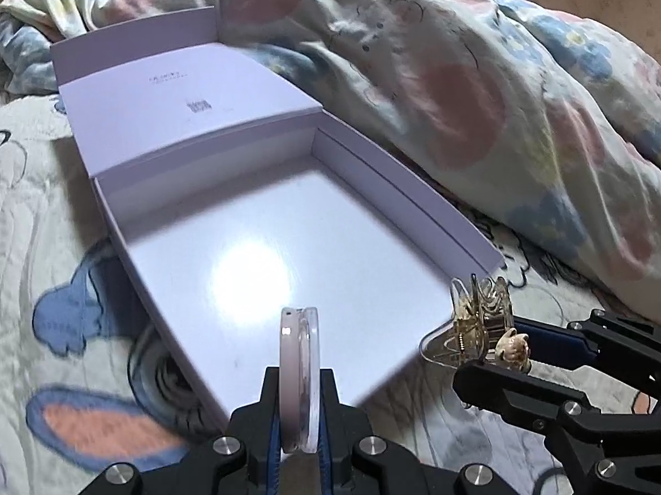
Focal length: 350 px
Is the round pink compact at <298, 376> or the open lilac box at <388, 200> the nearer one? the round pink compact
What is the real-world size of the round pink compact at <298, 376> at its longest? 1.7 inches
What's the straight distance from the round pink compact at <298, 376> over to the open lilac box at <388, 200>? 9.6 inches
